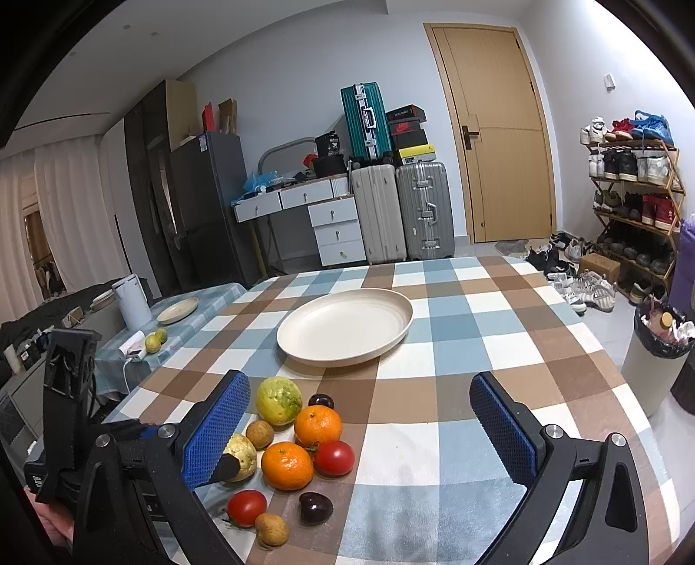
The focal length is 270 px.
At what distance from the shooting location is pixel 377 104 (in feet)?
4.855

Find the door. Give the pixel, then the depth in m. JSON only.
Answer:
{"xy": [496, 131], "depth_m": 1.737}

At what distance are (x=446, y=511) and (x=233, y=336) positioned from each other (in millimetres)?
434

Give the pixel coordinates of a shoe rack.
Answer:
(630, 196)

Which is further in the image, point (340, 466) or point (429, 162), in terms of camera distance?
point (429, 162)

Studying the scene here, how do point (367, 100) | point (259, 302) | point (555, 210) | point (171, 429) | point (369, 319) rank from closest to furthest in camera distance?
1. point (171, 429)
2. point (369, 319)
3. point (259, 302)
4. point (367, 100)
5. point (555, 210)

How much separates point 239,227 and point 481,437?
230.4cm

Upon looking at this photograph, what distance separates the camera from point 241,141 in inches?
81.43

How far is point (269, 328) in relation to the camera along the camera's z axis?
0.448m

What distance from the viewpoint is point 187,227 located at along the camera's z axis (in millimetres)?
2012

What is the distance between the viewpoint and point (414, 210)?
1.709 m

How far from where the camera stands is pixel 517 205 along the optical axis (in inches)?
78.97

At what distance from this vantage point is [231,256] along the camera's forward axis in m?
2.039

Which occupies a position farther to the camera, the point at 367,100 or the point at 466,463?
the point at 367,100

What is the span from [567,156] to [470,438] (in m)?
2.572

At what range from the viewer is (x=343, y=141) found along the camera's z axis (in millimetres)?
1775

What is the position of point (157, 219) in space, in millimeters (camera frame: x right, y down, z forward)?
(-2091, -842, 2068)

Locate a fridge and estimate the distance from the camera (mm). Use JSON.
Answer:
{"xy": [209, 204], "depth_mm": 1865}

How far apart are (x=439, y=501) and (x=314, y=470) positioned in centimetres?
10.5

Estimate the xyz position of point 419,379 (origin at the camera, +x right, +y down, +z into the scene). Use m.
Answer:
(0.064, 0.084, 0.273)
